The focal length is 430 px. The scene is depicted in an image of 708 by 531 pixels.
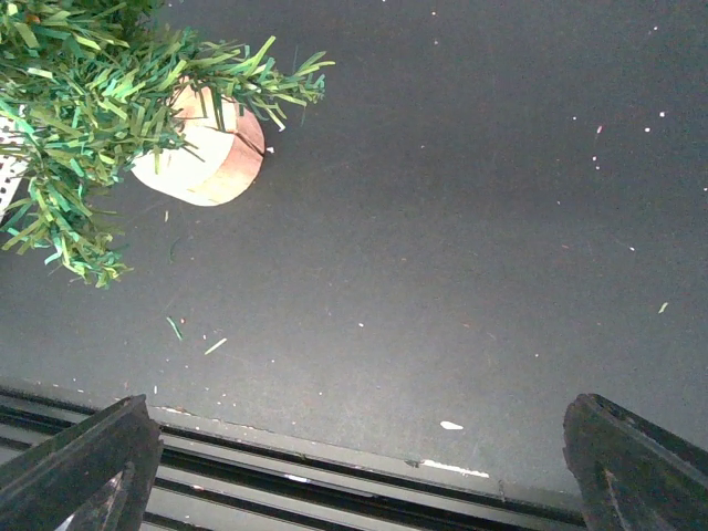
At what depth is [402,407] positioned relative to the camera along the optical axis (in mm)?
316

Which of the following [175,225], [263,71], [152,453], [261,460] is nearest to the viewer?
[152,453]

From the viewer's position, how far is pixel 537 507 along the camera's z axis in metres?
0.30

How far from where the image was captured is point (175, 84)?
16.3 cm

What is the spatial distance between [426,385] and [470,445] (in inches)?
1.99

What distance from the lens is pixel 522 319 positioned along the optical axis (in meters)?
0.30

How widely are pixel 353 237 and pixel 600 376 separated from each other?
0.648 feet

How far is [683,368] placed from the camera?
0.28m

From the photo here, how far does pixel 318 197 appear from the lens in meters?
0.34

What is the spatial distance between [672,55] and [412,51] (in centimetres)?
18.0

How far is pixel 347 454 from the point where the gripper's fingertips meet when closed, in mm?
252

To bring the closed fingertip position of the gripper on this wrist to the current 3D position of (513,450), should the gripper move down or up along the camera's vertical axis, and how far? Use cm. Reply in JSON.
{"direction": "down", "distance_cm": 9.4}

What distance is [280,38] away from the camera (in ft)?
1.19

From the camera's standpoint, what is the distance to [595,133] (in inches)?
11.93

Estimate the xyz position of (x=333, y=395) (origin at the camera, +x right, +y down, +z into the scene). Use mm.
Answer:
(-12, 97, 328)

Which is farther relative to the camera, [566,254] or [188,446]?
[188,446]

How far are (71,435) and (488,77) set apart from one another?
338 millimetres

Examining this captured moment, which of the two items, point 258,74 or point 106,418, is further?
point 258,74

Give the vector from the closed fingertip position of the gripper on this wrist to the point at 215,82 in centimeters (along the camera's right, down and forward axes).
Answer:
(-5.8, -10.9, 8.2)

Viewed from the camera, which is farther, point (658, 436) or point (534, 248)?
point (534, 248)

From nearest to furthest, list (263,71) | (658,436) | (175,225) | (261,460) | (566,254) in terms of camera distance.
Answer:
(658,436) < (263,71) < (566,254) < (261,460) < (175,225)

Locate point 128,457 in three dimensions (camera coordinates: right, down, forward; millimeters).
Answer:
(-43, 37, 83)

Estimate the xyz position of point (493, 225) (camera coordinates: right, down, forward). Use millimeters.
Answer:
(104, -30, 313)

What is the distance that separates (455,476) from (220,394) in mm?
189

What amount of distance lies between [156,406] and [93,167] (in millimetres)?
274

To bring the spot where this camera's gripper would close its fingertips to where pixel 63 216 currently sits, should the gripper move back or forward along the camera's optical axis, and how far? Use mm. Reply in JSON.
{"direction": "forward", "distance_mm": 71}

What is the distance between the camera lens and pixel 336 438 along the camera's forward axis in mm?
324
